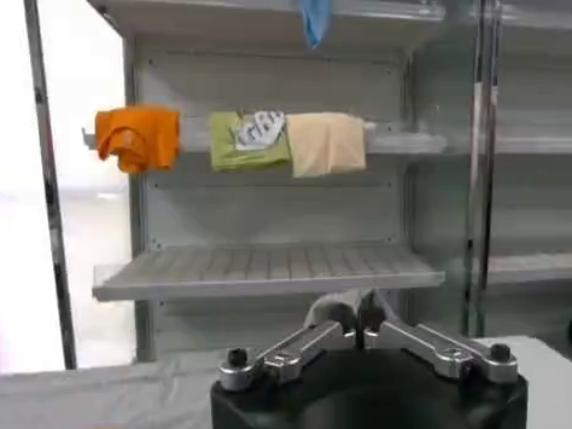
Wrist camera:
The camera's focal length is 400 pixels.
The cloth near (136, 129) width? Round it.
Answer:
18 cm
